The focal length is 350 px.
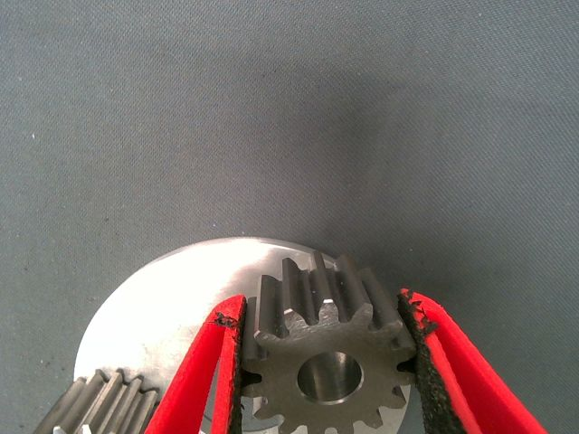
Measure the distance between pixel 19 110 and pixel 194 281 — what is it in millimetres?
86

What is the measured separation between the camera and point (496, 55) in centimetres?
12.6

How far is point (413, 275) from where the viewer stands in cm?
14.5

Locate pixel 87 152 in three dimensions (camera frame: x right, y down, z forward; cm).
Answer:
(-7.5, -2.2, 12.5)

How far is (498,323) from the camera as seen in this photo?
0.501ft

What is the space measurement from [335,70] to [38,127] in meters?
0.107

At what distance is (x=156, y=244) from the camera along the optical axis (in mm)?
134

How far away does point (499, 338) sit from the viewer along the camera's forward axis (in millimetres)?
154

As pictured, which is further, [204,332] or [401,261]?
[401,261]

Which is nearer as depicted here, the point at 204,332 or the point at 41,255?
the point at 204,332

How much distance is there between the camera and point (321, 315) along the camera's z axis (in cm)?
7.5

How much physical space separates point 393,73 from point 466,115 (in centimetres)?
3.3

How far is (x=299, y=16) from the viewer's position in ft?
0.389

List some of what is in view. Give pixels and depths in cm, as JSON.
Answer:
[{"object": "plate", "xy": [173, 313], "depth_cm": 13.6}, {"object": "smaller gear", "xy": [330, 363], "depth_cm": 8.6}]

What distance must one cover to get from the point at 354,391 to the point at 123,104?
0.117 m

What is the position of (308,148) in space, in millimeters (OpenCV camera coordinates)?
(5, -24, 130)

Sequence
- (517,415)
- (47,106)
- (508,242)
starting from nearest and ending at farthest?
(517,415) < (47,106) < (508,242)

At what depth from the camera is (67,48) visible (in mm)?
117
